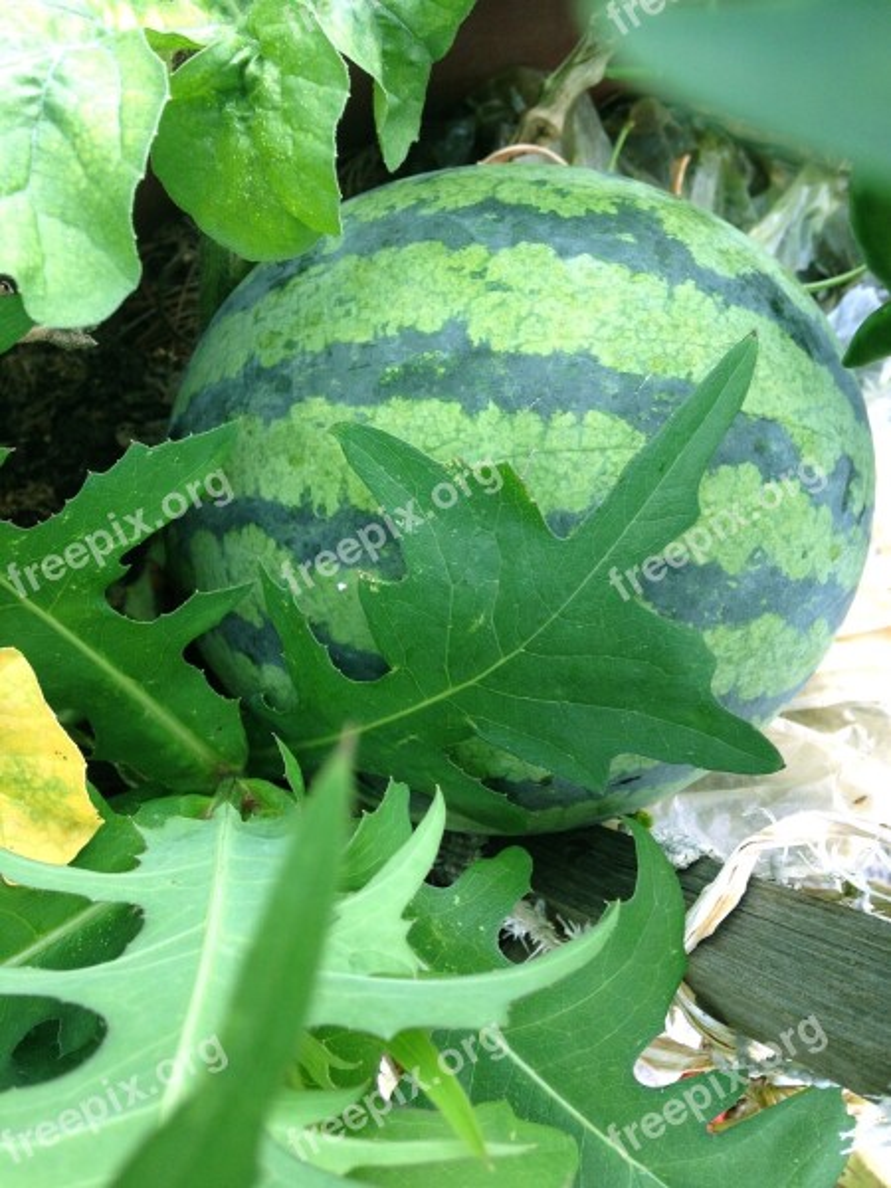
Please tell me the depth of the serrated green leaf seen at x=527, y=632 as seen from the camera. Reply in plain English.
The estimated depth of the serrated green leaf seen at x=527, y=632 from the camera is 64.5 cm.

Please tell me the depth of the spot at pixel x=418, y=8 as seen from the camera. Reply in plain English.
The estimated depth of the spot at pixel x=418, y=8 from the camera is 66.5 cm.

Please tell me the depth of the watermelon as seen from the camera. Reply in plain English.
The estimated depth of the watermelon from the camera is 64.9 cm.

